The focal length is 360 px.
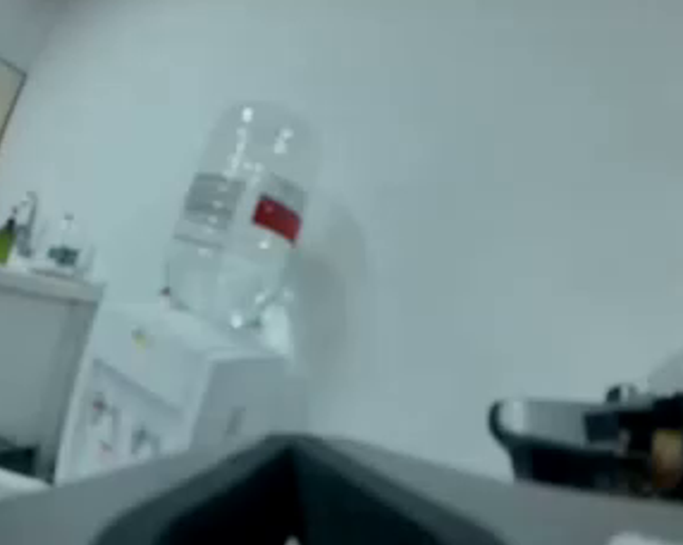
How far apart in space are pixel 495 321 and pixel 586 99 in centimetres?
60.7

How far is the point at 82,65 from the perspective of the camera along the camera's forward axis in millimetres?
1362

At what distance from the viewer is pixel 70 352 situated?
97.8cm

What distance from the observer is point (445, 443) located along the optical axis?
0.720 m

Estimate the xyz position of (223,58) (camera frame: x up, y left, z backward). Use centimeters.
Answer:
(75.2, 39.7, -109.3)

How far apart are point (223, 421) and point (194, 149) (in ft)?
2.769

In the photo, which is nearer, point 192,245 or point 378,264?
point 192,245

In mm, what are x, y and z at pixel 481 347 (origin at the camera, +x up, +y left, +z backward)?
(-158, -295, -744)

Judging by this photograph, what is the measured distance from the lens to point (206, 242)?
2.022 ft

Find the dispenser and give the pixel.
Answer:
(158, 383)

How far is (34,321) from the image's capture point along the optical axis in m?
0.843

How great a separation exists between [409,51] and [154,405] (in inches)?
41.67

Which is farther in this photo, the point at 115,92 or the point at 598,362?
the point at 115,92

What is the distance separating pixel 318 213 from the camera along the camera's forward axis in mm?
888

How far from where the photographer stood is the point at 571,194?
75.5cm

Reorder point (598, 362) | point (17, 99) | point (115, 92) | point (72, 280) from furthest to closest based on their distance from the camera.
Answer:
point (17, 99) > point (115, 92) > point (72, 280) > point (598, 362)

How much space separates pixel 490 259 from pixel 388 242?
230 mm

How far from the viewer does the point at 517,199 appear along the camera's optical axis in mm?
783
